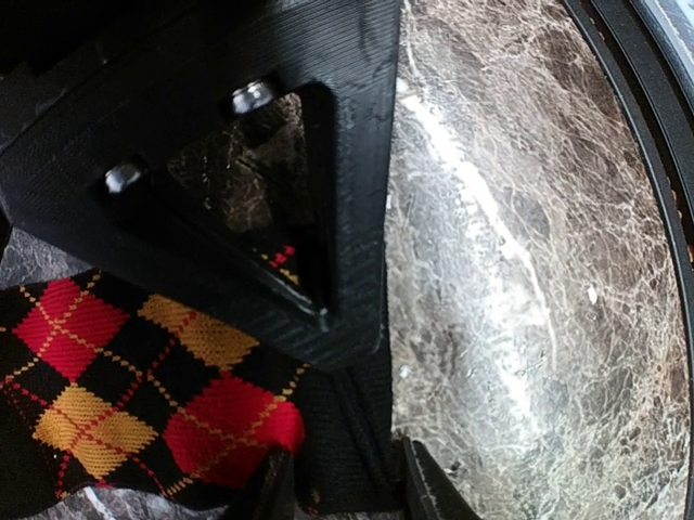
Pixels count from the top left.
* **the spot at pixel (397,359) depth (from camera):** 99 mm
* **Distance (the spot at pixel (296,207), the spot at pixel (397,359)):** 51 mm
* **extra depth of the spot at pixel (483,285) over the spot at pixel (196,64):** 61 mm
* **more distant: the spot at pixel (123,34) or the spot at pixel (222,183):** the spot at pixel (222,183)
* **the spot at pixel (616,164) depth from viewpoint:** 100 mm
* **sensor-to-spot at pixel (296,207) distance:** 105 mm
